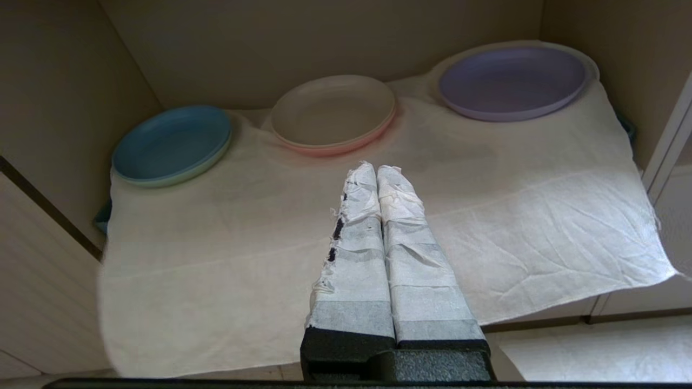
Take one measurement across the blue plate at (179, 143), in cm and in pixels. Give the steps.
True size: about 19.6 cm
Edges: (116, 172), (230, 121)
Size in pixels = sqrt((230 - 116)^2 + (172 - 121)^2) = 125 px
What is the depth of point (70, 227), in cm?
52.3
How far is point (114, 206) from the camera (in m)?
0.534
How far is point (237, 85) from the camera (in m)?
0.736
